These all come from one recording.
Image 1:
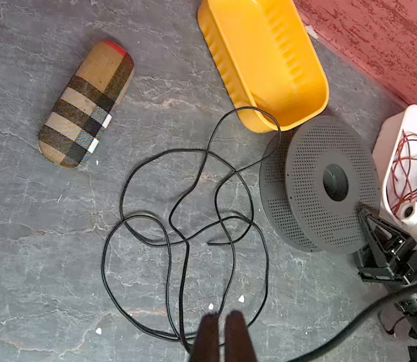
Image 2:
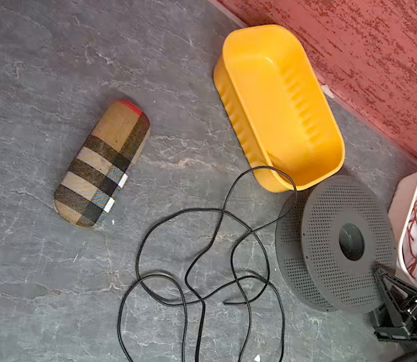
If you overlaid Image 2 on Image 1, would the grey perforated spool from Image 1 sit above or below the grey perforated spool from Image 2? Above
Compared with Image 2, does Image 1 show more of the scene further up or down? Down
